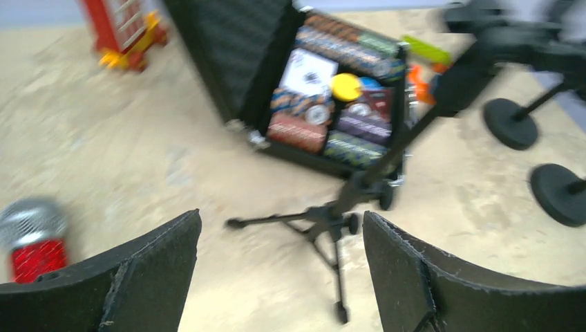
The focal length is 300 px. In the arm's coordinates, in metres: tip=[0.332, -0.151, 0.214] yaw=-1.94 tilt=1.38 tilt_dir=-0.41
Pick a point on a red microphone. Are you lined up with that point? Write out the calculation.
Red microphone: pixel (33, 223)
Spot straight below the gripper: (248, 285)
Gap right in the picture ~ -0.200 m
Gap up in the picture ~ 0.038 m
Picture right, in the arm's axes = (cos(yaw), sin(yaw)) = (cos(-1.94), sin(-1.94)) = (-0.361, -0.933)
Picture up, in the arm's axes = (-sin(yaw), cos(yaw)) = (0.933, -0.361)
Move = gap right * picture right + gap up * picture up = -0.200 * (-0.361, -0.933) + 0.038 * (0.933, -0.361) = (0.108, 0.173) m
Target = tip + move = (0.332, -0.151) + (0.108, 0.173) = (0.440, 0.022) m
Distance to move = sqrt(0.108**2 + 0.173**2) = 0.204 m
Lined up (within 0.02 m)? 0.204 >= 0.02, so no
